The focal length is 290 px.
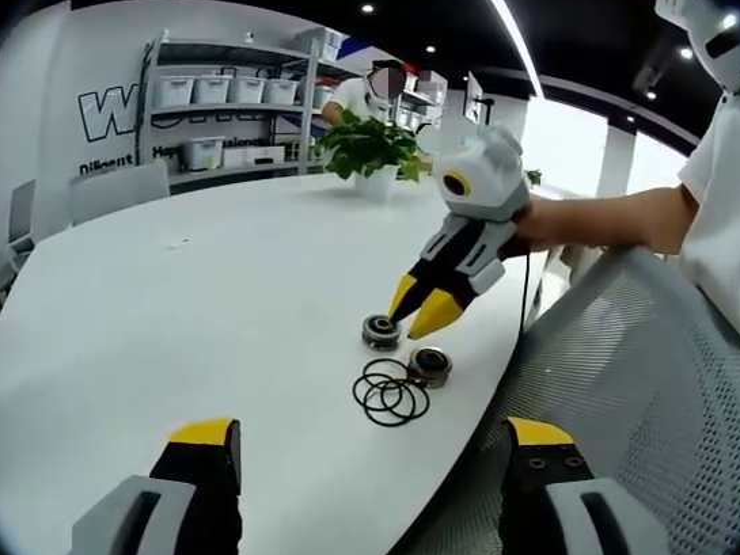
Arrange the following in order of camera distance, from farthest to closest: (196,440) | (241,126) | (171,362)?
(241,126) → (171,362) → (196,440)

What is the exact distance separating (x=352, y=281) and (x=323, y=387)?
0.662ft

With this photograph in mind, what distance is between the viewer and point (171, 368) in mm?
224

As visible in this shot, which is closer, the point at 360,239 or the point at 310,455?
the point at 310,455

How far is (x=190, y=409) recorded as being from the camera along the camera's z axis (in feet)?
0.623

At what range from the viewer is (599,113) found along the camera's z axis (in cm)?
351.8

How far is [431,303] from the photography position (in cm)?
23.4

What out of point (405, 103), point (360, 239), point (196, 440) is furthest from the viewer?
point (405, 103)

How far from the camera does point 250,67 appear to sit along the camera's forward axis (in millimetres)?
2136

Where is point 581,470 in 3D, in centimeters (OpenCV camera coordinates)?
(6.5, 5.9, 5.5)

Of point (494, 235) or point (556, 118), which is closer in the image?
point (494, 235)

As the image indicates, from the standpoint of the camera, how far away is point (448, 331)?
333 mm

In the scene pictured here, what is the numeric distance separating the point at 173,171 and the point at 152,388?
268.1 centimetres

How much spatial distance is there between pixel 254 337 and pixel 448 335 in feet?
0.721

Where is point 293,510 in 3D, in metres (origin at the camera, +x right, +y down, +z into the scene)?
(-0.051, 0.148, 0.135)

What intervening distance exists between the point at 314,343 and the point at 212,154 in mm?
2373

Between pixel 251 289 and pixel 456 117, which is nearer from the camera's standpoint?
pixel 251 289

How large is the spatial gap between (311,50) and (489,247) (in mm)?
2840

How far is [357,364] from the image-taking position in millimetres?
269

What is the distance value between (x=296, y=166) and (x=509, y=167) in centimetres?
268.2

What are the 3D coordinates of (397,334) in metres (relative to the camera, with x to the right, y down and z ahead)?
(0.027, 0.058, 0.289)

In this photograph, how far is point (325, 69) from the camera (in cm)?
247.6

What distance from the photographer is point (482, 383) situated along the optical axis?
10.14 inches
